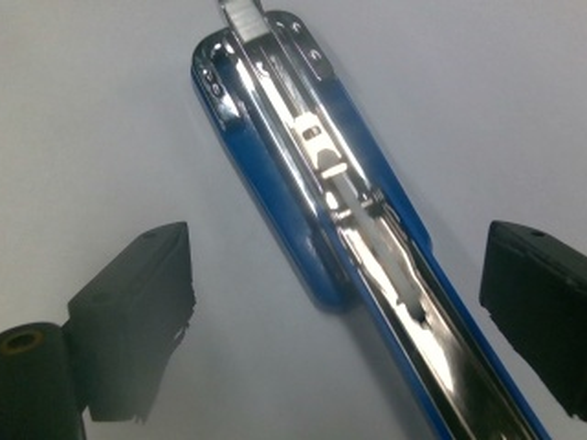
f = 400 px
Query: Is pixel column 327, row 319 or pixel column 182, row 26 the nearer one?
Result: That would be pixel column 327, row 319.
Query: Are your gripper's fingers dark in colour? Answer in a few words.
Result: Yes, they are dark.
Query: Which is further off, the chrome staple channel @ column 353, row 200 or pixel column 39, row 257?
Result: Pixel column 39, row 257 is further.
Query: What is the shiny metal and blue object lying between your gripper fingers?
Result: It is a stapler, opened up.
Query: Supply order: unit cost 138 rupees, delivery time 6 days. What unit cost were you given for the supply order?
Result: The unit cost is 138 rupees.
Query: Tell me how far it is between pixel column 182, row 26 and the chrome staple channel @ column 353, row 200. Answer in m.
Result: Somewhere around 0.138 m.
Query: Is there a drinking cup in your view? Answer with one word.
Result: No
